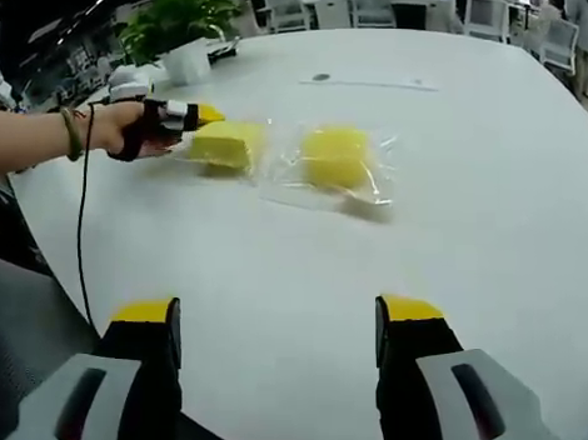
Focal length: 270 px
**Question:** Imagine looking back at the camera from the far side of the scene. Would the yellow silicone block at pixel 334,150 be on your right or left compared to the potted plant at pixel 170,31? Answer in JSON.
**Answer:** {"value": "left"}

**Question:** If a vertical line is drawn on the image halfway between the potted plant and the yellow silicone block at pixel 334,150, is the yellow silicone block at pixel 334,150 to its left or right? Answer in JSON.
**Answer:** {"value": "right"}

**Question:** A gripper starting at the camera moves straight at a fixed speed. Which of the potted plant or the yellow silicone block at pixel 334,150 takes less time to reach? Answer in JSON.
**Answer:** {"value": "the yellow silicone block"}

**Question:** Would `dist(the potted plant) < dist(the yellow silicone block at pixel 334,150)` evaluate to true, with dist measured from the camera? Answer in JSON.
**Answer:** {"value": "no"}

